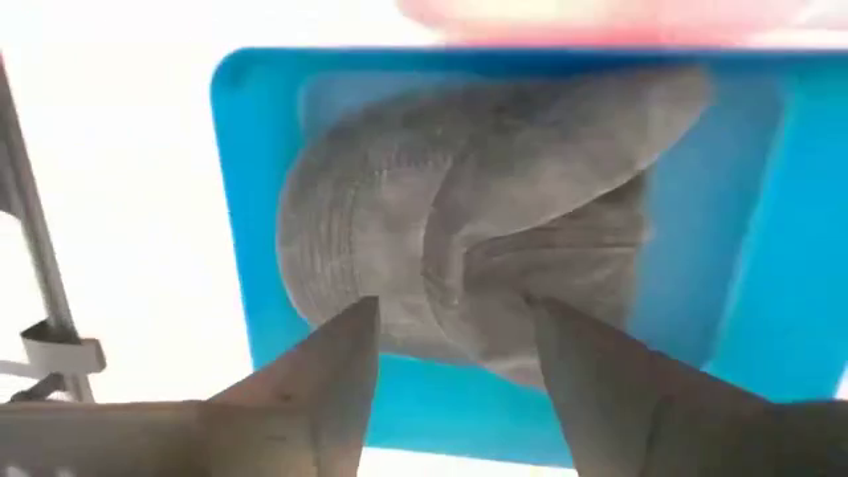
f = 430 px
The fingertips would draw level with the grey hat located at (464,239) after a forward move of eight centimetres.
